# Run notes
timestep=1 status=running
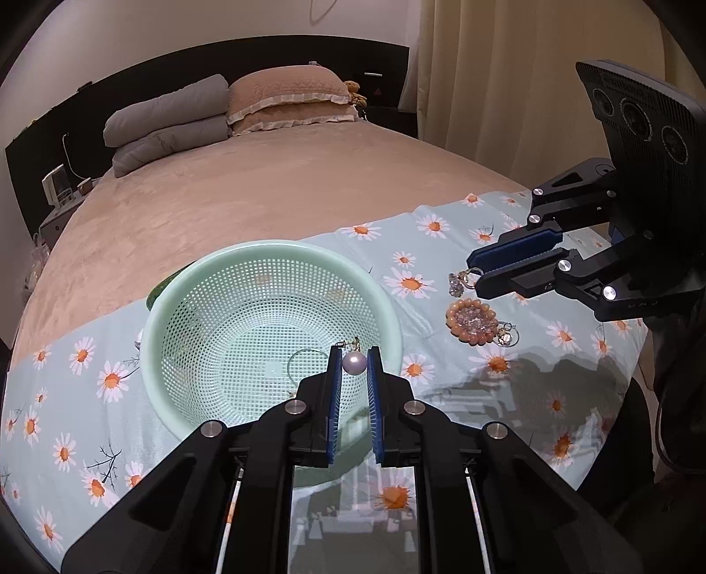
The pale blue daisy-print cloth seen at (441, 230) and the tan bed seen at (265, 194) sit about 36.0cm from each other.
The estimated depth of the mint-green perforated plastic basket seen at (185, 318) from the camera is 22.1cm.
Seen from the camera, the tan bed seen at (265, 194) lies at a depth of 52.8cm.
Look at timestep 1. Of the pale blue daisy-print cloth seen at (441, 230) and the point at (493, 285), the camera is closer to the point at (493, 285).
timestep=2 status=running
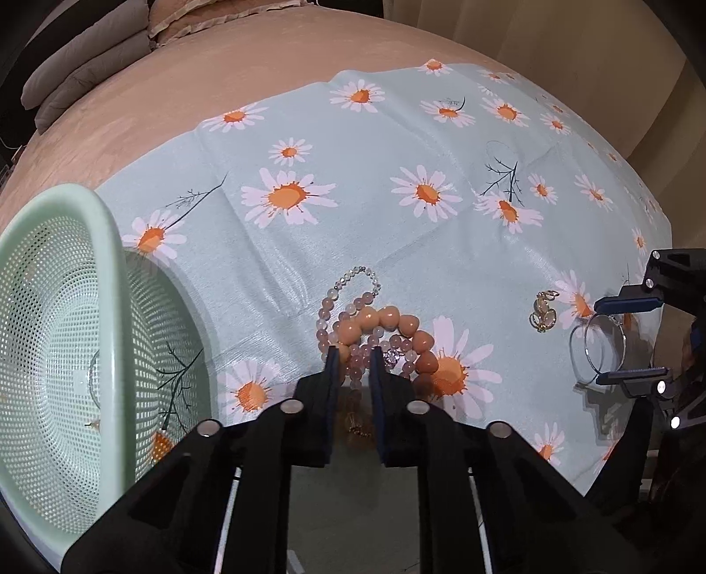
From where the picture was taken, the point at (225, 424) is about 11.6cm away.
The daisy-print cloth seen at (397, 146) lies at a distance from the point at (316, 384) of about 20.0cm.
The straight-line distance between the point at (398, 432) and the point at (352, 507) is 7.4cm.
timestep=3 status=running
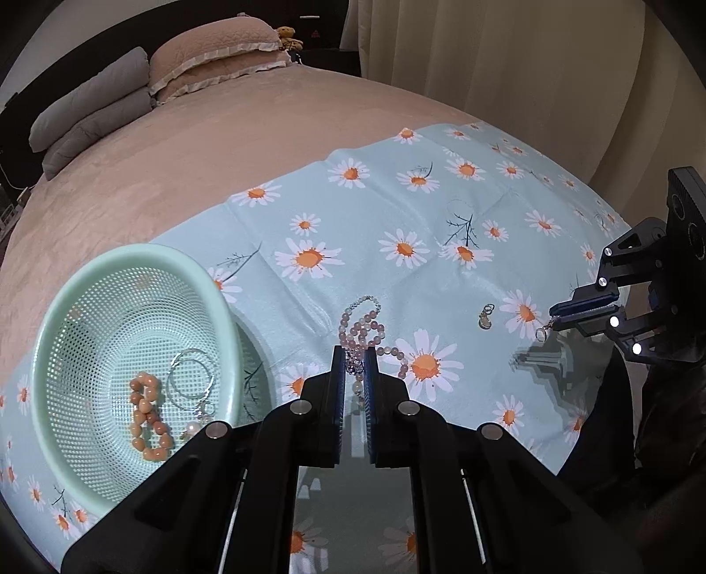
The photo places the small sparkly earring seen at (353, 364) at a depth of 21.4cm.
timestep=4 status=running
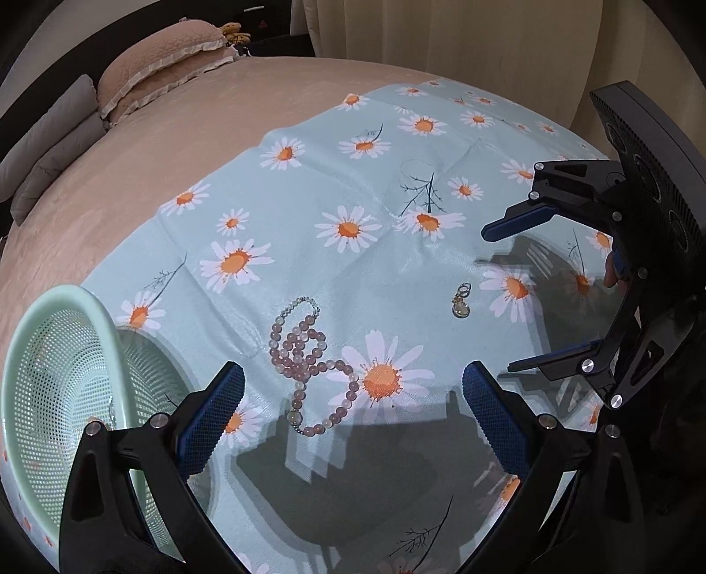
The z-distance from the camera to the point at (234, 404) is 10.1cm.
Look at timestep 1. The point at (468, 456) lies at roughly 6.3cm from the camera.
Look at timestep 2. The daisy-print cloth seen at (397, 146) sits 20.8cm from the camera.
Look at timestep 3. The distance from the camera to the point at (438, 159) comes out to 40.3cm.
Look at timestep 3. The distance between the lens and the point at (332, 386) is 9.1cm.
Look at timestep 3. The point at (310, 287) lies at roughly 25.4cm from the camera.
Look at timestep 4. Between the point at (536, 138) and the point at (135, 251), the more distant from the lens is the point at (536, 138).
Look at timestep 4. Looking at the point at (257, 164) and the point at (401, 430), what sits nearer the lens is the point at (401, 430).
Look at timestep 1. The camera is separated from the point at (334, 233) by 42.3cm.
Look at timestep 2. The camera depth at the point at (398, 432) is 7.2cm.
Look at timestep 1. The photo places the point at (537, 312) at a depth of 32.4cm.
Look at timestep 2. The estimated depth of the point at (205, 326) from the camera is 13.6cm.
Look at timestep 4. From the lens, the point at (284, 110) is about 38.2cm away.
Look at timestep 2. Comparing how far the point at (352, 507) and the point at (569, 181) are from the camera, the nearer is the point at (352, 507).
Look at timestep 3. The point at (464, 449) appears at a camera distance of 6.3cm.
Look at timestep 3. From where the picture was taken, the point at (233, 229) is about 29.1cm away.
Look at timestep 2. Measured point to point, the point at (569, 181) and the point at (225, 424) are 38.2cm apart.
